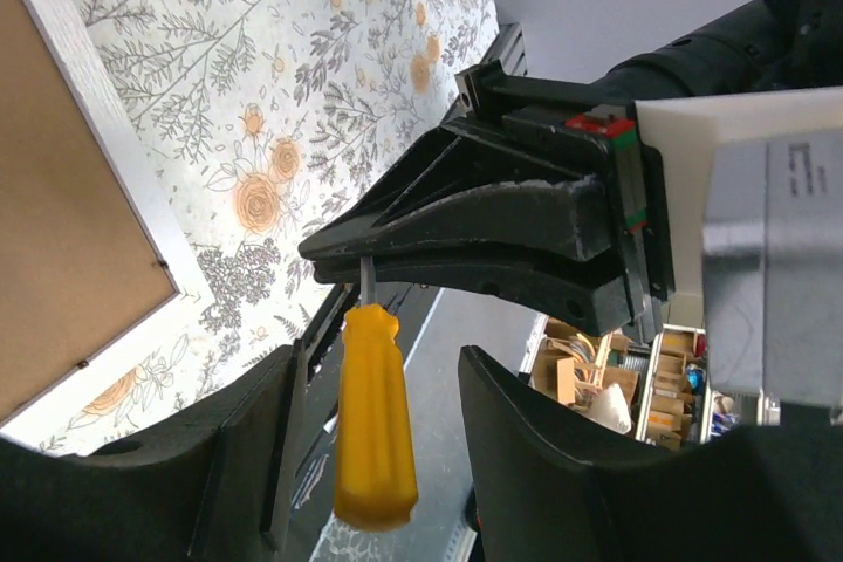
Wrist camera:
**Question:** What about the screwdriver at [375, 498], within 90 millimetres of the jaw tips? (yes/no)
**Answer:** Yes

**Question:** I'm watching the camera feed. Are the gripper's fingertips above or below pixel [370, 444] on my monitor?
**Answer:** Above

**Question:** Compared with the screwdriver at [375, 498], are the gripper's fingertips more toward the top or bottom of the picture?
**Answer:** Top

